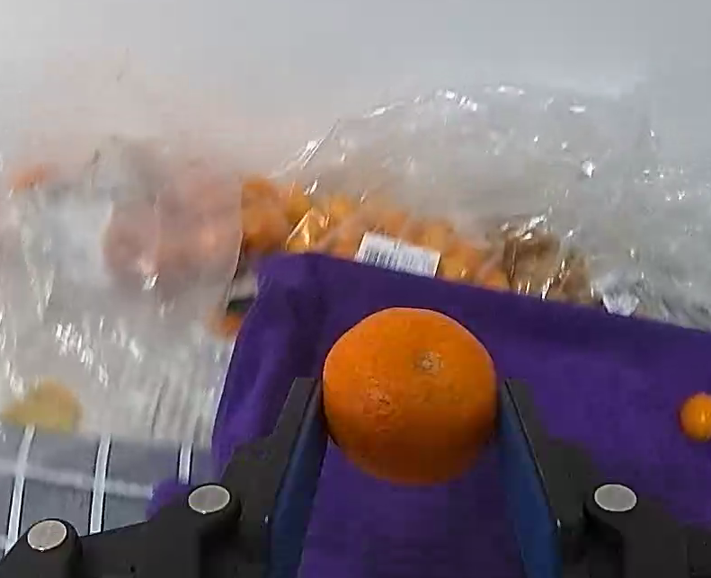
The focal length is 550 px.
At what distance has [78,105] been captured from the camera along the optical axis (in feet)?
1.390

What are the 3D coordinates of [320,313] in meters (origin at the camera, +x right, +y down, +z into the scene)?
(-0.022, 0.015, 0.346)

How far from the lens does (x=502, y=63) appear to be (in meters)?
0.413

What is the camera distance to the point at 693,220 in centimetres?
41.8

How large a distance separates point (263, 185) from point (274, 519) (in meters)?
0.363

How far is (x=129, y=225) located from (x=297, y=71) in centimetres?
18.9

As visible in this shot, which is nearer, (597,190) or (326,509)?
(326,509)

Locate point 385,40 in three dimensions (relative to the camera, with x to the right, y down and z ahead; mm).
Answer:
(21, -194, 402)

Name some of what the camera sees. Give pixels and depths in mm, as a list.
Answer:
- small orange fruit (700, 416): 312 mm
- purple cloth (599, 358): 370 mm

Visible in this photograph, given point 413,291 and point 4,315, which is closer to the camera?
point 4,315

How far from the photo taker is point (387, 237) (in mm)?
397

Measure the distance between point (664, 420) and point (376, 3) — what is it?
0.375 m

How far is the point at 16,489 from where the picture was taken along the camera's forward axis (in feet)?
0.737

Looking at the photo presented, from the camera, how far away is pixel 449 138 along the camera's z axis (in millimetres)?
399

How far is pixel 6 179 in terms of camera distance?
0.990 feet

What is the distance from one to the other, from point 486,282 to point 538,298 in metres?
0.043

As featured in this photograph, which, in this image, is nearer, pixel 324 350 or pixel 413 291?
pixel 324 350

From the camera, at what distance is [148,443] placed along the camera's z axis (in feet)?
0.875
